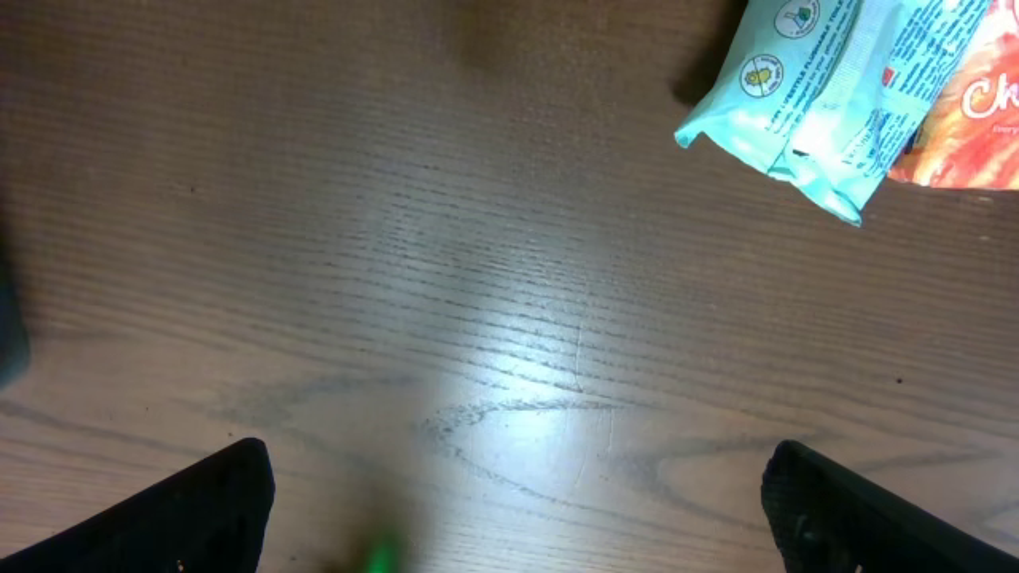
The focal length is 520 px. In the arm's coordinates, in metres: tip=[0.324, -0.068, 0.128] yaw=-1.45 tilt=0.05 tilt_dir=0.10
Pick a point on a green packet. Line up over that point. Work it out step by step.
Green packet: pixel (839, 66)
Spot straight below the gripper: (510, 234)
Gap right in the image ~ 0.103 m
Gap up in the image ~ 0.069 m
Image right, in the arm's axes = (cos(yaw), sin(yaw)) = (cos(-1.45), sin(-1.45)) = (0.121, -0.993)
Image up, in the arm's axes = (-sin(yaw), cos(yaw)) = (0.993, 0.121)
Move = gap right * image right + gap up * image up = 0.103 * (0.121, -0.993) + 0.069 * (0.993, 0.121) = (0.081, -0.094) m
Target = tip + move = (0.324, -0.068) + (0.081, -0.094) = (0.405, -0.162) m
Length of the move = sqrt(0.081**2 + (-0.094)**2) = 0.124 m
Lined up before the move (within 0.02 m)? 0.124 >= 0.02, so no
